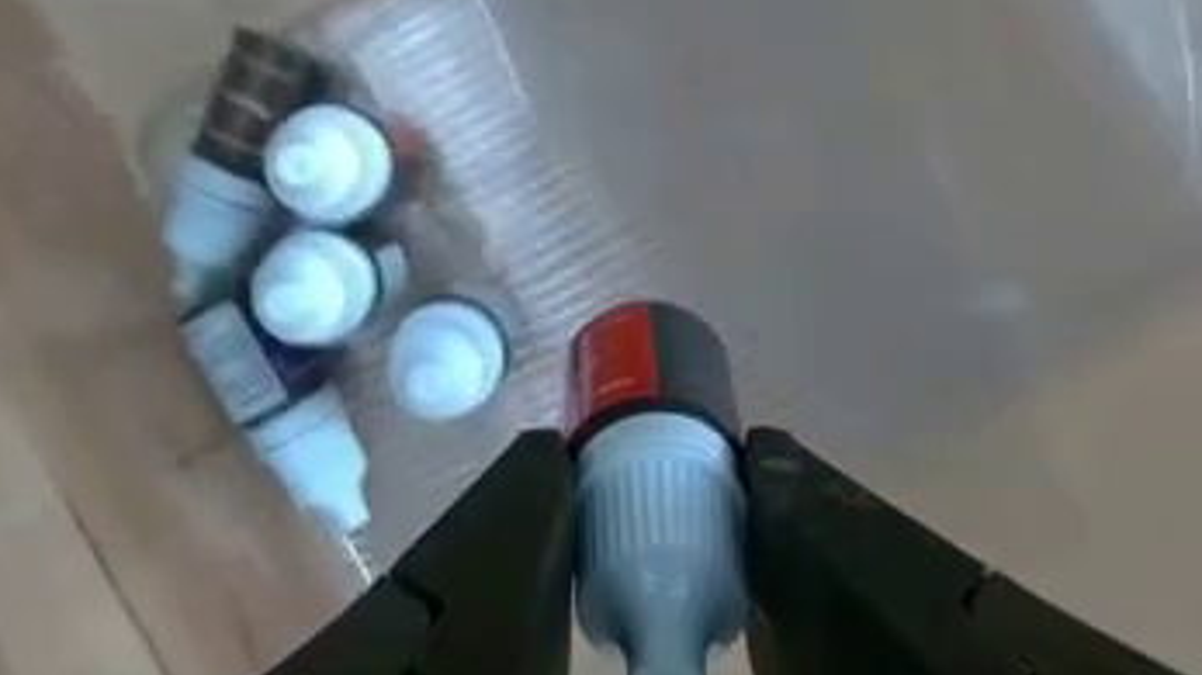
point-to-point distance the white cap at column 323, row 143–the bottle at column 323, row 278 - 2.1 centimeters
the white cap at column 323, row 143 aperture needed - 1.9 centimeters
